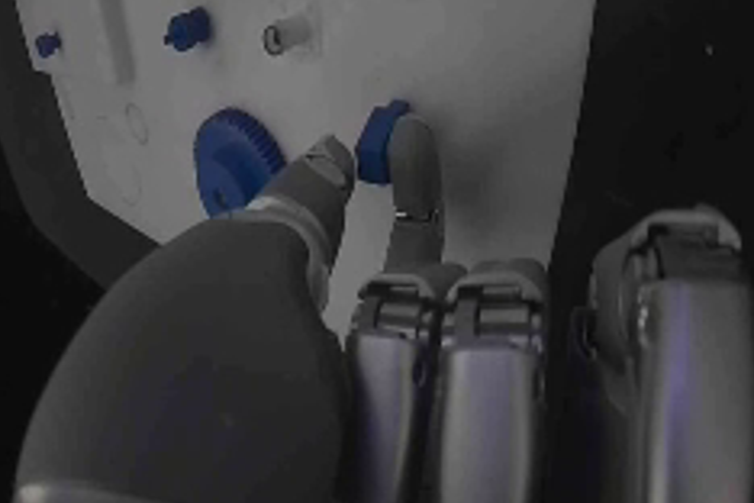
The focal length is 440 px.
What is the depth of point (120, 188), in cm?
33.9
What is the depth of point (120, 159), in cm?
31.5
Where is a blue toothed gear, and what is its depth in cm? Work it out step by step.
Pixel: (236, 156)
Opposite edges: (200, 189), (263, 126)
Span in pixels = √((263 - 200)² + (189 - 126)²) = 89 px
Physical span ≈ 4.4 cm
Distance from the camera = focal length · physical span / span in pixels = 440 · 4.4 / 89 = 21.8 cm
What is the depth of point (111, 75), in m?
0.24
